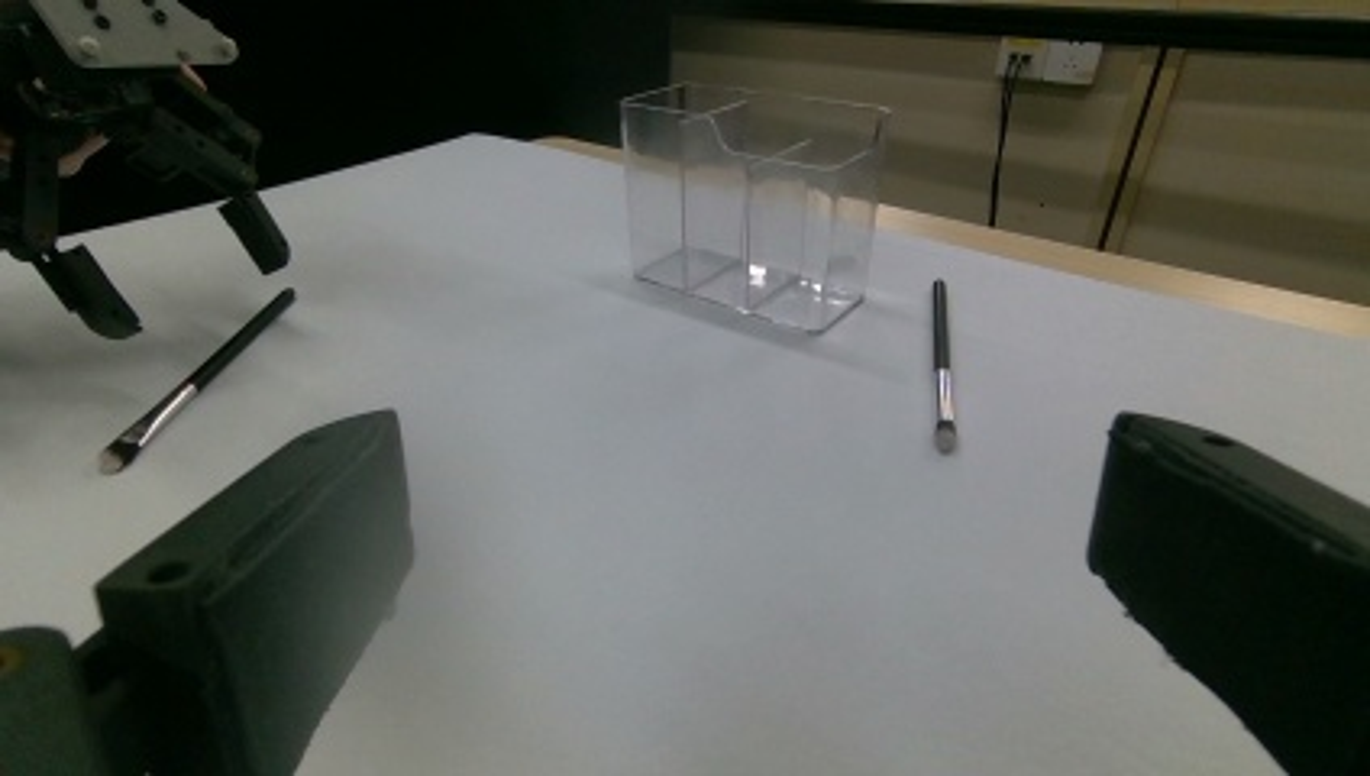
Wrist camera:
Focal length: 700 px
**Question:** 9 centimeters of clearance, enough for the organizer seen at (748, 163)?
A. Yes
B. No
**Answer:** B

